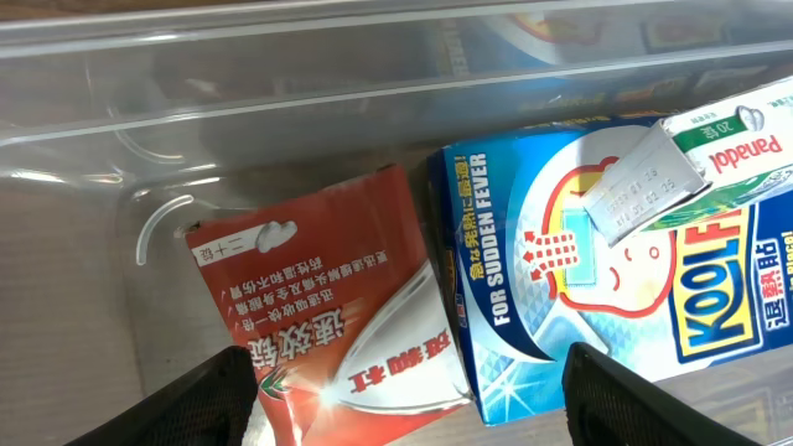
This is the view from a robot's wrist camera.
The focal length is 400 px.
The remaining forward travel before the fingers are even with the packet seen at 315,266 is 3.0 centimeters.
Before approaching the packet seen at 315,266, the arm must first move 2.4 centimeters to the left and 0.8 centimeters up.
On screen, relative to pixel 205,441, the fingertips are higher.
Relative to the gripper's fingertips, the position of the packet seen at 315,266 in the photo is higher.
